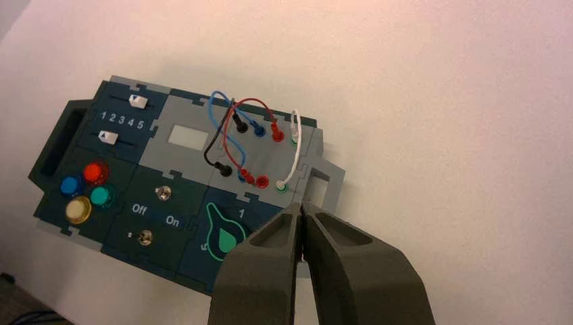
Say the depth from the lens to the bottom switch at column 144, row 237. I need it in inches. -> 13.0 in.
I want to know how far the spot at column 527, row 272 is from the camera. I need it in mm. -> 337 mm.
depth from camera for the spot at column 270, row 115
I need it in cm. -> 35.0 cm.
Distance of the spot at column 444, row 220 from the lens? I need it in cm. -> 36.7 cm.
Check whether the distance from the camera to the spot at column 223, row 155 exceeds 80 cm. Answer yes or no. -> No.
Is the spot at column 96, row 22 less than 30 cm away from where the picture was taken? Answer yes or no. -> No.
